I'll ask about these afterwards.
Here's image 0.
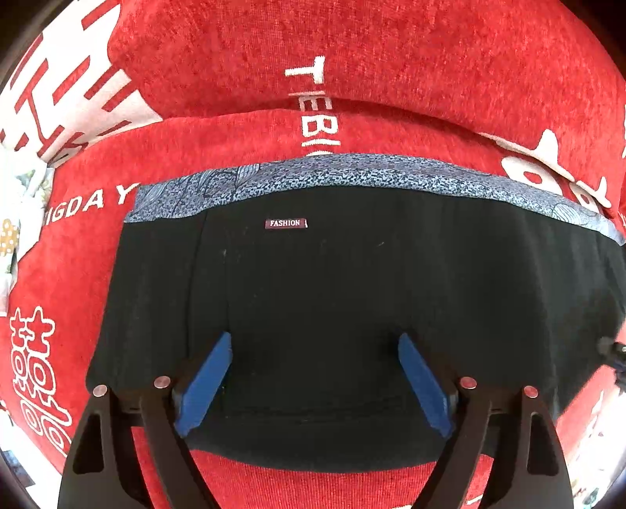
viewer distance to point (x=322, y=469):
98 millimeters
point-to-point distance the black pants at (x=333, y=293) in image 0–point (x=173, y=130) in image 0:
235 millimeters
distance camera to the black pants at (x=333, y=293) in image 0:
129 millimeters
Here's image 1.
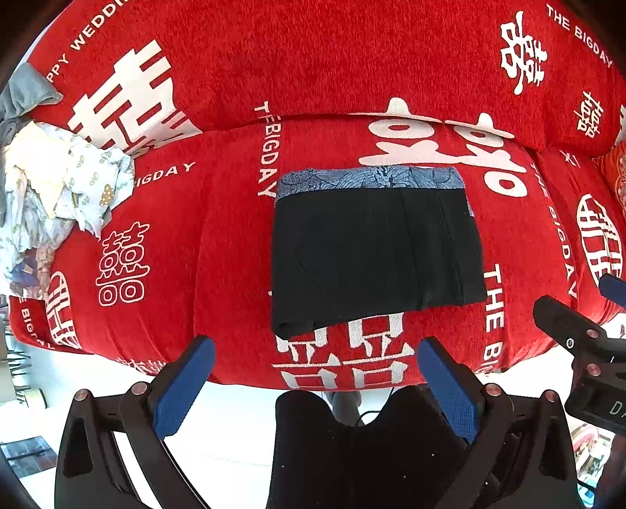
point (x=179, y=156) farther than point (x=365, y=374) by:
120 millimeters
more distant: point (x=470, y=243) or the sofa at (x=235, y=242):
the sofa at (x=235, y=242)
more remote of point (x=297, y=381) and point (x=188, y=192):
point (x=188, y=192)
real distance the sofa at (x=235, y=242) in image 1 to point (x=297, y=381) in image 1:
246 millimeters
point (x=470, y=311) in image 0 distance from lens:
123 millimeters
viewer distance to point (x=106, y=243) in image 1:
412 millimeters
